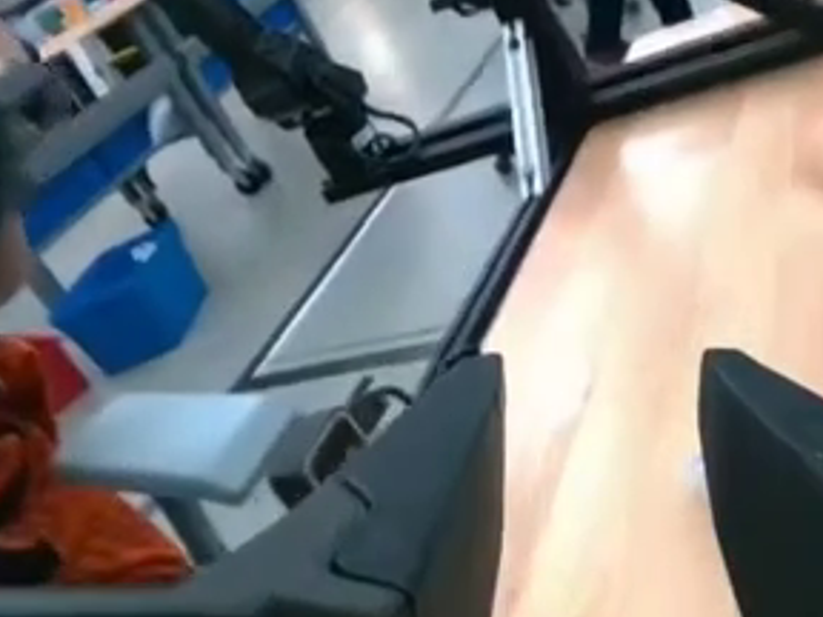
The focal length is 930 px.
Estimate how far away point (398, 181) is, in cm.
92.1
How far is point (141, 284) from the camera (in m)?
3.109
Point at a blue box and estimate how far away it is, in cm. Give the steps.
Location: (124, 309)
Opposite edges: (68, 336), (195, 270)
Span in the image = √((195 − 68)² + (336 − 270)²) = 143 px
Actual span ≈ 47.6 cm
Depth = focal length × actual span ÷ span in the image = 930 × 47.6 ÷ 143 = 309.6 cm
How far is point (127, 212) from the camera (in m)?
4.092
